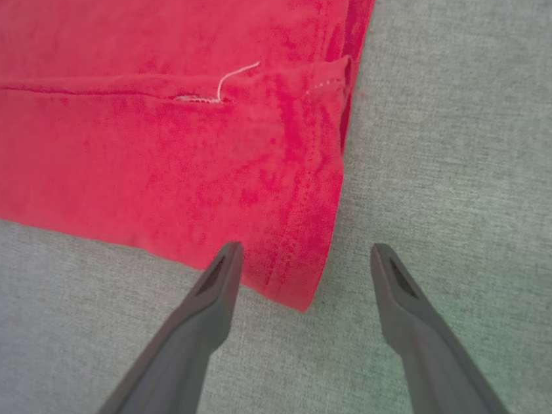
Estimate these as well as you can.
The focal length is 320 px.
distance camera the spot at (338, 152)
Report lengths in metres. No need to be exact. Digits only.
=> 0.13
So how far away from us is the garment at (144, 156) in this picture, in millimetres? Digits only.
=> 153
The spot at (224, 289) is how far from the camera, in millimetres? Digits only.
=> 87
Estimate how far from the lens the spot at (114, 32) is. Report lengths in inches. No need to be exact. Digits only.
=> 7
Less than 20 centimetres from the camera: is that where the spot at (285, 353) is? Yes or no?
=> yes
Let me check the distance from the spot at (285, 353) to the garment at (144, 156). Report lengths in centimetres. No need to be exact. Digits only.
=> 11
